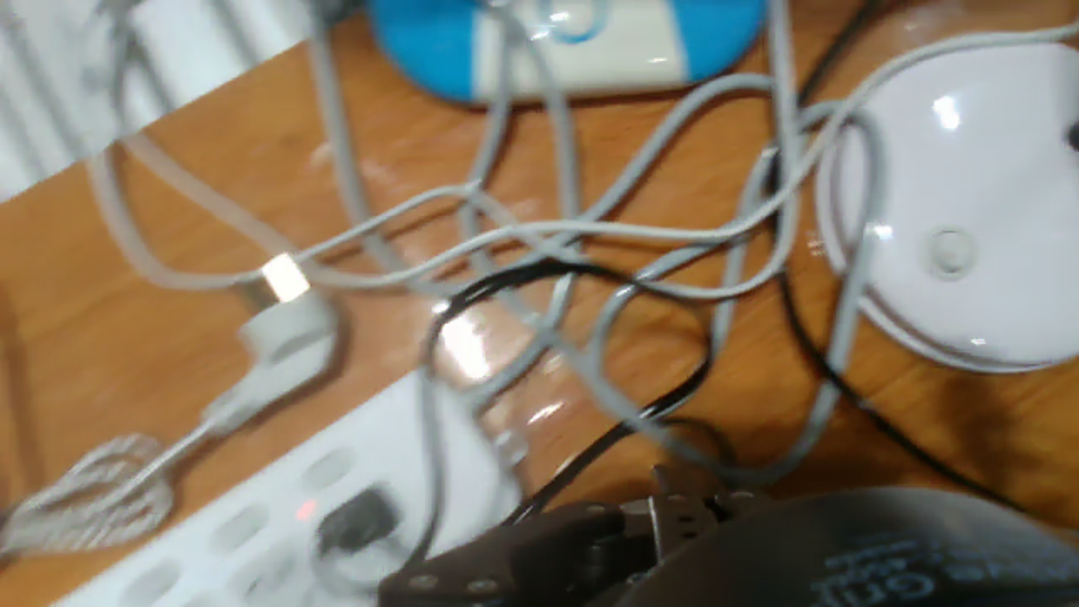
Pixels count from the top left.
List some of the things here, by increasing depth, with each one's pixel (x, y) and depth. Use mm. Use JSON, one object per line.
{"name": "black plug", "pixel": [368, 516], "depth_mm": 295}
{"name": "white power strip", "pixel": [253, 545], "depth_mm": 300}
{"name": "white round device", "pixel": [975, 263], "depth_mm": 304}
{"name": "white cable", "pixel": [515, 37], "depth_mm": 309}
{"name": "white power plug", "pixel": [120, 493], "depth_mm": 311}
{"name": "white cable", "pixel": [42, 521], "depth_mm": 319}

